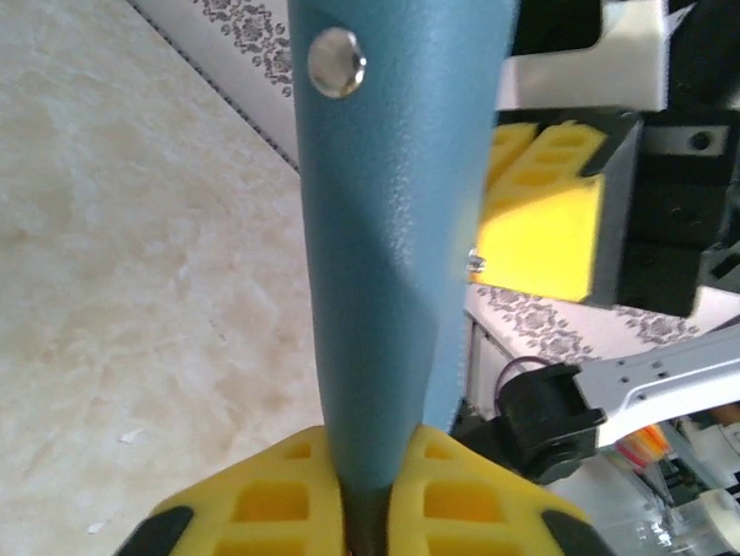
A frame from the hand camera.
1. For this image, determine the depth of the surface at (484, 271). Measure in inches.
4.8
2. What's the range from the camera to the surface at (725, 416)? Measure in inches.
46.2
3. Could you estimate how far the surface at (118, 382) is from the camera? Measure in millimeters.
299
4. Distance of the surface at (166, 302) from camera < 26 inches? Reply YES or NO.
YES.
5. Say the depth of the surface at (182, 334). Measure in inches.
14.1
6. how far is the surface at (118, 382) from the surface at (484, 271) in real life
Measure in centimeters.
26.6
